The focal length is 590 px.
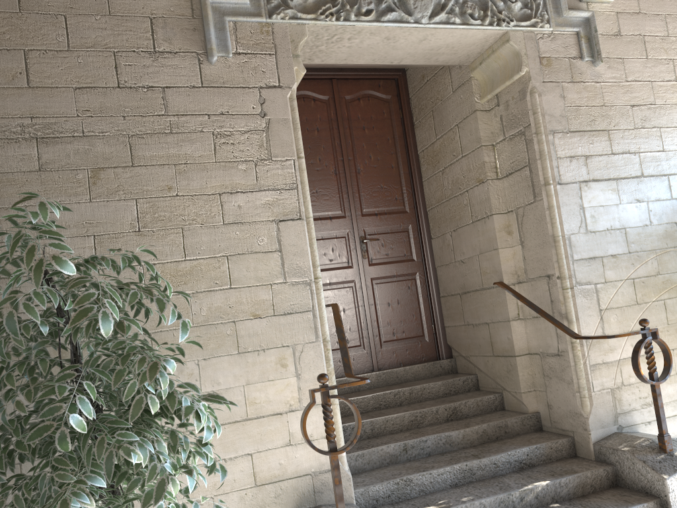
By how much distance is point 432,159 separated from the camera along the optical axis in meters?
3.95

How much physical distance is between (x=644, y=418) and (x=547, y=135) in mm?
1553

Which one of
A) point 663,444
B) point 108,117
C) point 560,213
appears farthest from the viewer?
point 560,213

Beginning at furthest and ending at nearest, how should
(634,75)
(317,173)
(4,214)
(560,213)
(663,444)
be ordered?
1. (317,173)
2. (634,75)
3. (560,213)
4. (663,444)
5. (4,214)

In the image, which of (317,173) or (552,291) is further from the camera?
(317,173)

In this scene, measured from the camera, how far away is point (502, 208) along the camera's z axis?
338 cm

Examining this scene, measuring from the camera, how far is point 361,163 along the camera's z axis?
4014 millimetres

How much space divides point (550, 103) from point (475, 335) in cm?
143

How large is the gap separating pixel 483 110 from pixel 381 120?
890 mm

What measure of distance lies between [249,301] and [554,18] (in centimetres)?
223

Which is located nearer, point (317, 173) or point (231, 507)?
point (231, 507)

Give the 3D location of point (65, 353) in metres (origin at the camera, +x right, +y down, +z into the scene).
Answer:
(-1.04, 0.28, 2.23)

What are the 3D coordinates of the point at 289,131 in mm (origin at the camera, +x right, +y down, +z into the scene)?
(-219, -665, 2609)

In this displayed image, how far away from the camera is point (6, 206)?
223cm

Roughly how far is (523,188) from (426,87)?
1.14m

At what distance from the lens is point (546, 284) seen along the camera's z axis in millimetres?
3113

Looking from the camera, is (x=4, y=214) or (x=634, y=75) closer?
(x=4, y=214)

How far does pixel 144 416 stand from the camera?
173 centimetres

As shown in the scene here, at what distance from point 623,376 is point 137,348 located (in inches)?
98.0

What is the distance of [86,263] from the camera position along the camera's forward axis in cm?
172

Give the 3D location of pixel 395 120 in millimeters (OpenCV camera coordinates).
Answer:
(398, -1135, 4125)

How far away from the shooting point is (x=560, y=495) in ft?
8.84

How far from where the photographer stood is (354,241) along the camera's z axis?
3930 mm
